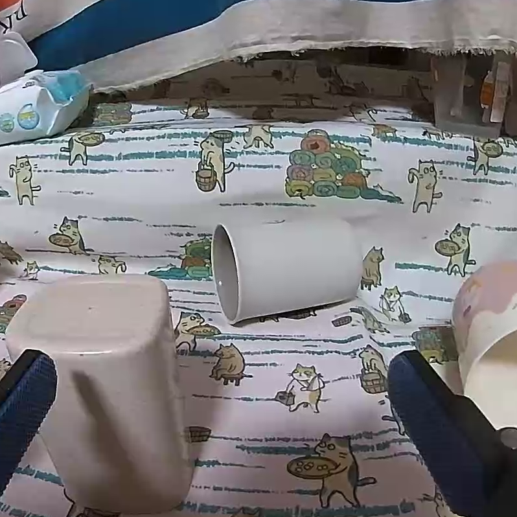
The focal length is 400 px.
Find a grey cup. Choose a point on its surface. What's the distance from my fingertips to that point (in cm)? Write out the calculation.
Where the fingertips would meet: pixel (226, 346), depth ~ 12.9 cm
Grey cup: pixel (282, 270), depth ~ 29.3 cm
Ahead = object depth - fingertip depth = 29.3 - 12.9 = 16.4 cm
Right of the fingertips ~ 4.3 cm
Down from the fingertips ~ -1.1 cm
Straight-line distance = sqrt(ahead**2 + right**2 + down**2) = sqrt(16.4**2 + 4.3**2 + (-1.1)**2) = 17.0 cm
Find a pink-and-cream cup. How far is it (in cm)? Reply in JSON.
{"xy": [516, 344], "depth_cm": 20.9}
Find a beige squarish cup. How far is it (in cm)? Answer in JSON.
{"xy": [107, 383], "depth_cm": 13.1}
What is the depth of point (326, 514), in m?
0.15
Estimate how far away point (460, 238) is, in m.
0.35
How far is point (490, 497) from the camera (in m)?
0.05
